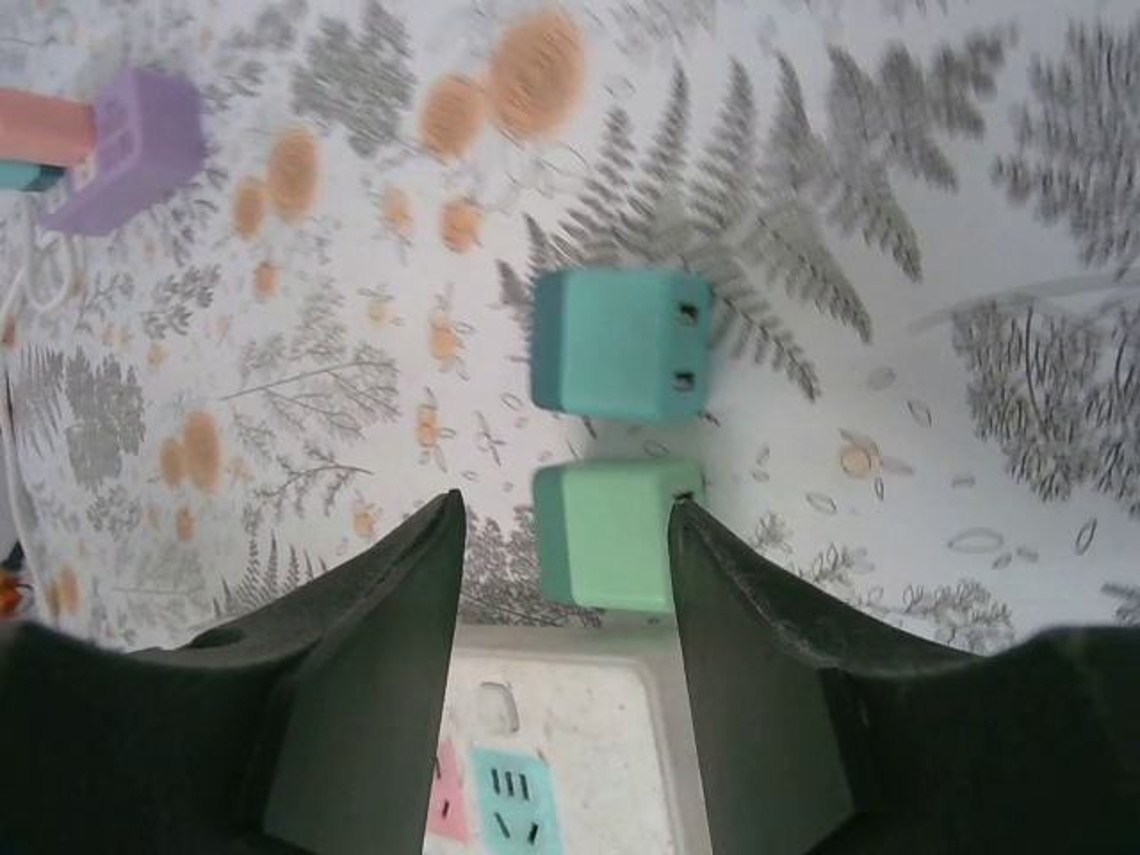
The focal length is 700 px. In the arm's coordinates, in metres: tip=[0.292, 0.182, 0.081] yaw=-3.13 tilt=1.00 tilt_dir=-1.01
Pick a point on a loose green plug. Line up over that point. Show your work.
Loose green plug: at (615, 531)
Spot straight below the gripper: (699, 484)
Gap right in the image: about -0.016 m
Gap up in the image: about -0.012 m
Image right, in the arm's axes = (cos(yaw), sin(yaw)) = (cos(-3.13), sin(-3.13)) = (-1.000, -0.012)
Image up, in the arm's axes = (-sin(yaw), cos(yaw)) = (0.012, -1.000)
Move = gap right * image right + gap up * image up = -0.016 * (-1.000, -0.012) + (-0.012) * (0.012, -1.000) = (0.016, 0.012) m
Target = tip + move = (0.292, 0.182) + (0.016, 0.012) = (0.308, 0.194) m
Distance to move = sqrt(0.016^2 + 0.012^2) = 0.02000 m
Lined up before moving (within 0.02 m)? 0.02000 >= 0.02, so no
